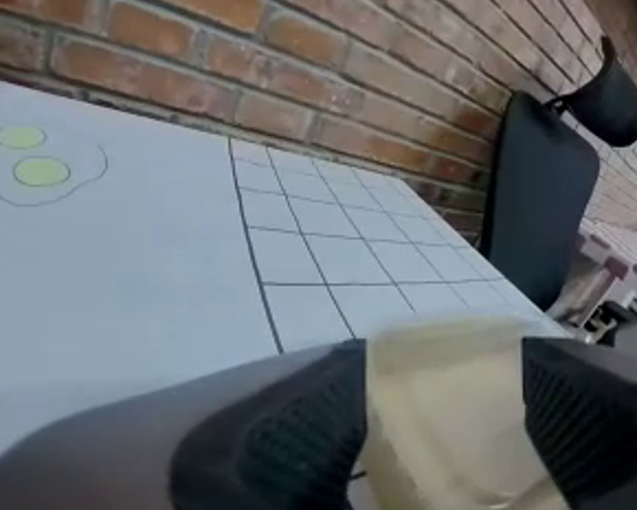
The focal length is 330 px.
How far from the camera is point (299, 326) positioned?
0.749ft

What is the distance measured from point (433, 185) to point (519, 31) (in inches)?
14.46

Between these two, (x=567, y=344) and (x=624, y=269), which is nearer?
(x=567, y=344)

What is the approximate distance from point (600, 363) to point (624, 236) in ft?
5.471

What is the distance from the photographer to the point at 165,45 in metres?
0.363

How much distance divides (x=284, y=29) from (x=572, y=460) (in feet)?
1.589

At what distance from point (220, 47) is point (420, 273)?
36.5cm

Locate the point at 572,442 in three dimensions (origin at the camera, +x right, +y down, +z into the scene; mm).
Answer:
(57, 51, 64)

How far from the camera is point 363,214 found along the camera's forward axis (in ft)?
1.304

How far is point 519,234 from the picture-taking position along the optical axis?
0.561 m

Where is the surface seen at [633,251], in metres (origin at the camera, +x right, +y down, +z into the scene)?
(1.151, 0.050, 0.888)

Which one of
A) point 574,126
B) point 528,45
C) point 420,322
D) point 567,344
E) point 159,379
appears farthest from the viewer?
point 574,126

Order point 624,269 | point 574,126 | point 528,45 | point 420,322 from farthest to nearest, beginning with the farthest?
1. point 624,269
2. point 574,126
3. point 528,45
4. point 420,322

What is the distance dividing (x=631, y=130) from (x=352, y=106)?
650 millimetres

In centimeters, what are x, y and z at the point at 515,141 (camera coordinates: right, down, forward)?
(33.0, -18.9, 47.5)

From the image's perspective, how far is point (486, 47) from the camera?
1.533ft

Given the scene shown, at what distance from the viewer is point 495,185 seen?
0.498m

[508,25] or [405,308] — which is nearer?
[405,308]

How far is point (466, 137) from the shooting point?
592mm

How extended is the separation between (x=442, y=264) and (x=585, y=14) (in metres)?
0.716

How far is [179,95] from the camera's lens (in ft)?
1.340

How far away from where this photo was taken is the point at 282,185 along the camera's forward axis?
1.255 feet

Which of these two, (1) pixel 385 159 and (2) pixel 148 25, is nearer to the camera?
(2) pixel 148 25
